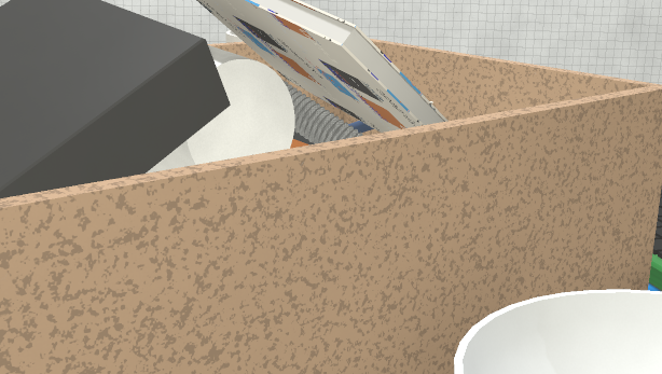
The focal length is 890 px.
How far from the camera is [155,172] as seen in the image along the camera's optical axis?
273 millimetres

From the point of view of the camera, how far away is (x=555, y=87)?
1.615 ft

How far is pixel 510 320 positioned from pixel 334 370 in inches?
2.86

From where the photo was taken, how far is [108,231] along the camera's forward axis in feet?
0.849

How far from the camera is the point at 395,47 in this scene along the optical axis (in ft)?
1.923

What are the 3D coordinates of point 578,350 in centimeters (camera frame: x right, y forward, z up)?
(10.2, 36.0, -6.7)

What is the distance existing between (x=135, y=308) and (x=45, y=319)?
28 mm

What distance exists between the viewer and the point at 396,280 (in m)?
0.344

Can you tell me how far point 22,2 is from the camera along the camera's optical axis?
1.388ft

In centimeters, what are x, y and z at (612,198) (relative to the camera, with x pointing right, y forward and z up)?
(13.9, 43.2, -0.6)

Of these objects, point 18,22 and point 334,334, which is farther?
point 18,22

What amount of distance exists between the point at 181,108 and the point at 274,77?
0.076 meters

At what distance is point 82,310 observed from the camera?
0.259 meters

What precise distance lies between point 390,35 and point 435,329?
2.382 ft

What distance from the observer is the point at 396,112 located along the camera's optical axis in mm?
390
